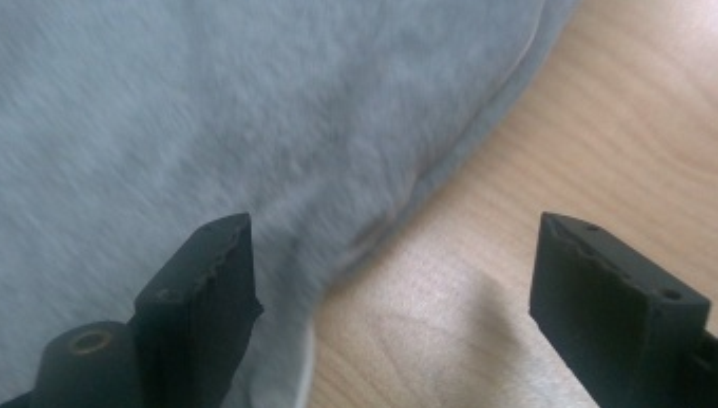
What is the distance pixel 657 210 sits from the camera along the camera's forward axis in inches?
5.18

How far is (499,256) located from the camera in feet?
0.409

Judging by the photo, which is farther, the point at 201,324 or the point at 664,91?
the point at 664,91

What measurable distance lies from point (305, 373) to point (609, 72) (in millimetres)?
134

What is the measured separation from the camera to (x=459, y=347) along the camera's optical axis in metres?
0.114

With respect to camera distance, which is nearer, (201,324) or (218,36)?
(201,324)

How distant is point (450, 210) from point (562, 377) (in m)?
0.051

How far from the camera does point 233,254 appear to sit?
80 mm

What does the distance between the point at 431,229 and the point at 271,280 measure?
1.95 inches

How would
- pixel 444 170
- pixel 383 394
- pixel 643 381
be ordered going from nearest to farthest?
pixel 643 381, pixel 383 394, pixel 444 170

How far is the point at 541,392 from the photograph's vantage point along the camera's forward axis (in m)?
0.110

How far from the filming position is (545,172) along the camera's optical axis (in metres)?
0.136

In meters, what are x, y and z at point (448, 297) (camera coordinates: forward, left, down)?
(0.120, -0.023, 0.024)

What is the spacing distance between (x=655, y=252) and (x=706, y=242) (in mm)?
16

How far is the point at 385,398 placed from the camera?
10.9cm

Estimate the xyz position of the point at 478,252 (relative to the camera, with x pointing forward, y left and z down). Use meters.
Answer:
(0.125, -0.032, 0.013)

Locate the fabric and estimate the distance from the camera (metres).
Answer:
(169, 113), 0.124 metres

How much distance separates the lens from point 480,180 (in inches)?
5.29
